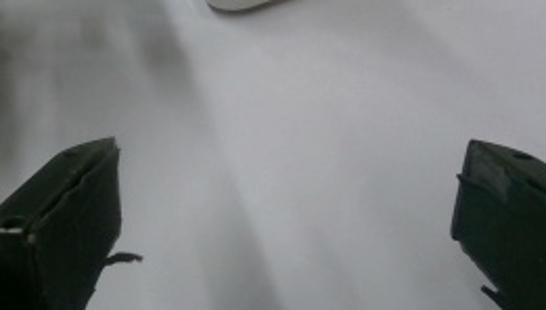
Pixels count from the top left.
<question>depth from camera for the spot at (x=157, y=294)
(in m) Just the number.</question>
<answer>0.150</answer>
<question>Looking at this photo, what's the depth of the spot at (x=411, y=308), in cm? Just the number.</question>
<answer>13.9</answer>
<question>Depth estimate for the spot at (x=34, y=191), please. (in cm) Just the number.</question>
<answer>7.2</answer>
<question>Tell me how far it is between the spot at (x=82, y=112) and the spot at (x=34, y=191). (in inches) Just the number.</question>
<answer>5.9</answer>
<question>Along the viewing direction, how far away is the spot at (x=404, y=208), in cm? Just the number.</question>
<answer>16.1</answer>
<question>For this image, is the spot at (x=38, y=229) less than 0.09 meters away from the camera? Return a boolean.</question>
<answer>true</answer>
